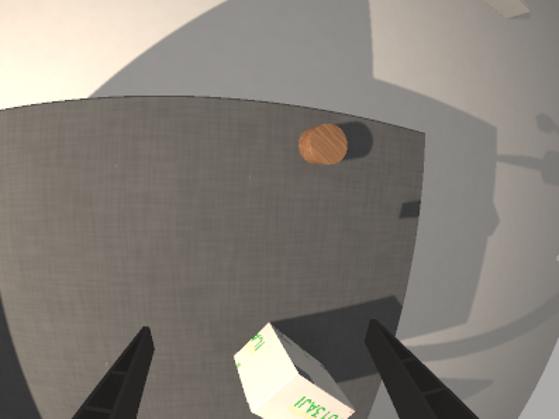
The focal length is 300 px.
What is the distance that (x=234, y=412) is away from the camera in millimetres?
277

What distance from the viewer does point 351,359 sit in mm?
314

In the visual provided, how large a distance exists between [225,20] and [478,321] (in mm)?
2189

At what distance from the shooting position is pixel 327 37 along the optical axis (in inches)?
41.12

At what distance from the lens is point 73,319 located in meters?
0.21

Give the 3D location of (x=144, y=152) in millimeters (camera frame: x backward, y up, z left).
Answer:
(-220, 48, 108)

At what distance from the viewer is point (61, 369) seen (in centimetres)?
21.1

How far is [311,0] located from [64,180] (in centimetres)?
119.9

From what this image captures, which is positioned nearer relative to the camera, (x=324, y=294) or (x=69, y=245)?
(x=69, y=245)

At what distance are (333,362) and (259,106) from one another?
28.0 centimetres

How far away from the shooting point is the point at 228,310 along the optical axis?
0.26 m

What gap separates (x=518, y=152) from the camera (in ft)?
5.04

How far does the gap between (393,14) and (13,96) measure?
160.7 cm

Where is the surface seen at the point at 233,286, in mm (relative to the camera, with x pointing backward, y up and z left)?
(-257, -69, 41)

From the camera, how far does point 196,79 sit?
923 mm
